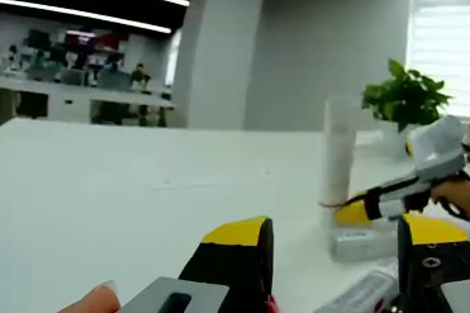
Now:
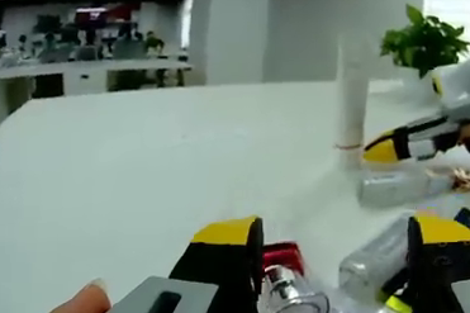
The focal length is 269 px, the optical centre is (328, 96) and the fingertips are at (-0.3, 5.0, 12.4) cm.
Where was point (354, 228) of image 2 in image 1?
[325, 283]
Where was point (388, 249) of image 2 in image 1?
[356, 302]
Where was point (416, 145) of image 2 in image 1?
[386, 205]
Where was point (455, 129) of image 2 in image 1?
[426, 189]
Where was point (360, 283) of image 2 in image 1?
out of view
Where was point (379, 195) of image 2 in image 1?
[352, 251]
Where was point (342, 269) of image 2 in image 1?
out of view
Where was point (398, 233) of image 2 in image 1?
[366, 288]
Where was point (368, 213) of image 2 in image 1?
[340, 268]
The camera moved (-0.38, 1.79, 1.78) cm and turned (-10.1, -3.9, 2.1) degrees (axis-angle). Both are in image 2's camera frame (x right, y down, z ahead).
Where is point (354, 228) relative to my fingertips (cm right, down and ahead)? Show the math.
Match in image 1: (325, 283)
Lens distortion: too large to triangulate
Estimated depth ≈ 22.9 cm
Right of the camera ≈ 2.4 cm
Down from the camera ≈ 12.3 cm
Offset = (right, down, depth) - fingertips = (2.4, 12.3, 22.9) - (-0.3, 5.0, 12.4) = (2.7, 7.3, 10.5) cm
Is that point where the fingertips would close? no
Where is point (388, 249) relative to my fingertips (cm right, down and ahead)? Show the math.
Match in image 1: (356, 302)
Lens distortion: too large to triangulate
Estimated depth ≈ 16.4 cm
Right of the camera ≈ 4.2 cm
Down from the camera ≈ 10.7 cm
Offset = (right, down, depth) - fingertips = (4.2, 10.7, 16.4) - (-0.3, 5.0, 12.4) = (4.5, 5.7, 4.0) cm
Is that point where the fingertips would close? no
